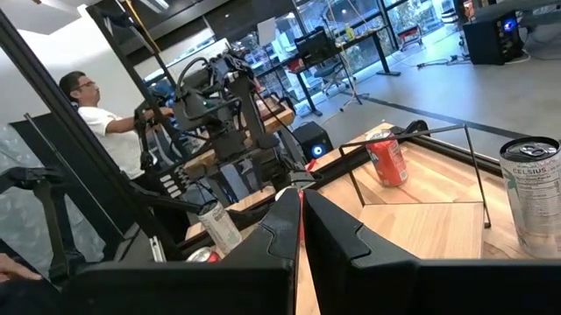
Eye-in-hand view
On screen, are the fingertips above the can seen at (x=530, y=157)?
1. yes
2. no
2
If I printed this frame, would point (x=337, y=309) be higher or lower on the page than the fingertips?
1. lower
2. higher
1
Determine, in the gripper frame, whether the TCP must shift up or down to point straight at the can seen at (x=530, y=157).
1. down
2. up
1
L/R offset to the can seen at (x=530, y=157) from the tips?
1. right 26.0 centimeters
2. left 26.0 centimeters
1
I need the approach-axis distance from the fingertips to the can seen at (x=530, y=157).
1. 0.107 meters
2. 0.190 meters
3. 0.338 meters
2
